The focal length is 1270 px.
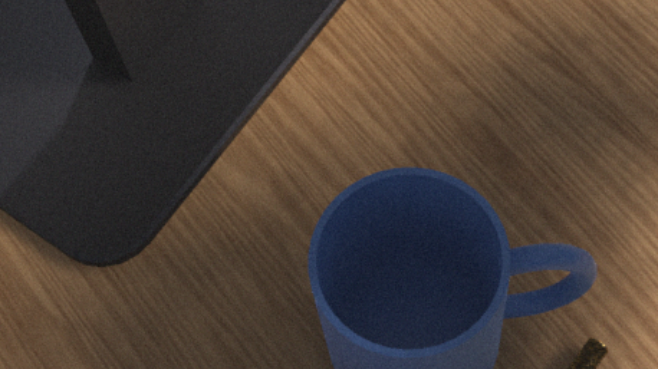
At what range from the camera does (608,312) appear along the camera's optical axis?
1.782ft

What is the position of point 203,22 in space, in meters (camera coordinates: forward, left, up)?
(0.606, 0.060, 0.078)

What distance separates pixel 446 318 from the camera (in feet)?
1.783

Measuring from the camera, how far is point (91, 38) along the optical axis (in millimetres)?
578

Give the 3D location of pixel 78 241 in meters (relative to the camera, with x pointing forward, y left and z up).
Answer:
(0.565, 0.111, -0.025)

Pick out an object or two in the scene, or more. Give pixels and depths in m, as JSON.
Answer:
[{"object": "monitor", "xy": [0, 33], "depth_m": 0.612}, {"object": "mug", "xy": [424, 289], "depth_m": 0.549}]

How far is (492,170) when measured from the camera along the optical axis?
0.574 meters

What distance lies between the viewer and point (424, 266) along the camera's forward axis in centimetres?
55.4

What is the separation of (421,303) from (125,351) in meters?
0.130

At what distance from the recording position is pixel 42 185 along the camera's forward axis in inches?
22.73

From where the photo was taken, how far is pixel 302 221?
57.1 cm

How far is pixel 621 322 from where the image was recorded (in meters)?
0.541
